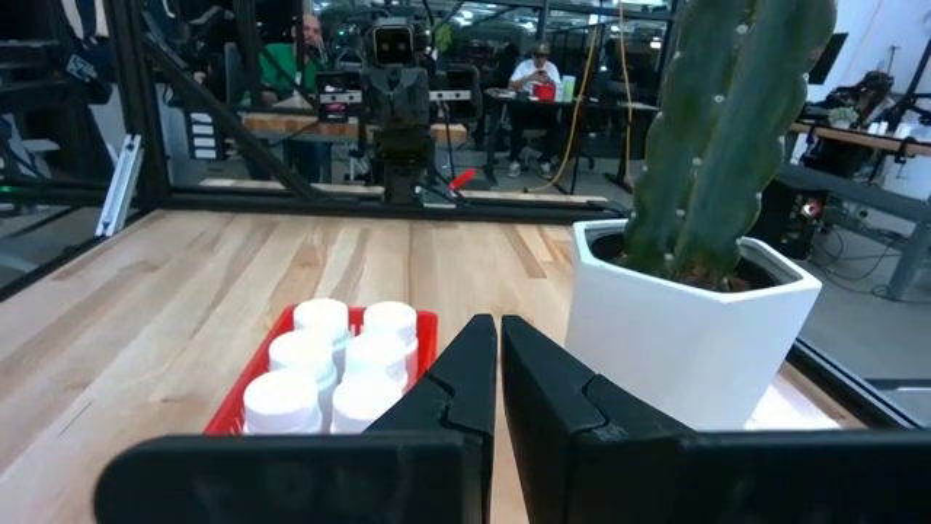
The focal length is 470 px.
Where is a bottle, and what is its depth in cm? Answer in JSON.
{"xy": [280, 398], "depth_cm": 23.7}
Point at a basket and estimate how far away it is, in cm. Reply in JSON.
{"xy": [230, 421], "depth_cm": 24.6}
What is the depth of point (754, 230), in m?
3.42
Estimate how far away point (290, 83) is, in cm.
207.6
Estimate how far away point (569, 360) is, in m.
0.08
